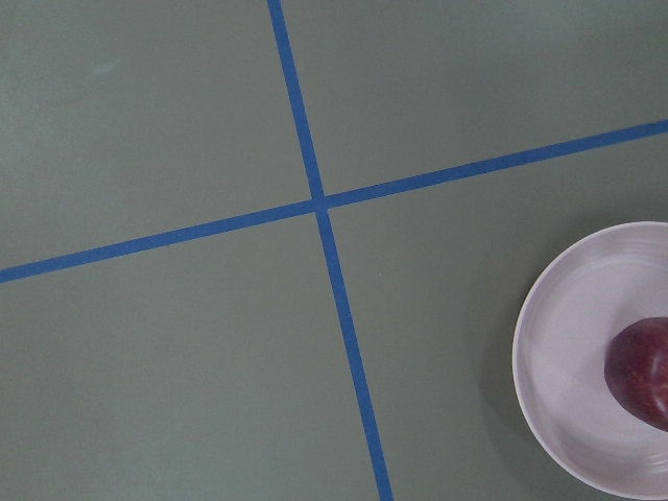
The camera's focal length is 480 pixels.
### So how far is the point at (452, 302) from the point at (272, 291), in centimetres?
14.0 cm

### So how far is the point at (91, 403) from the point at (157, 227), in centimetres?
14.7 cm

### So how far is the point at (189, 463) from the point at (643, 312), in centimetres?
36.8 cm

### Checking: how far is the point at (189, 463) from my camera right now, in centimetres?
37.6 cm

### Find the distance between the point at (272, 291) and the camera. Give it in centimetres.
37.9 cm

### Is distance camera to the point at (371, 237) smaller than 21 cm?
Nope

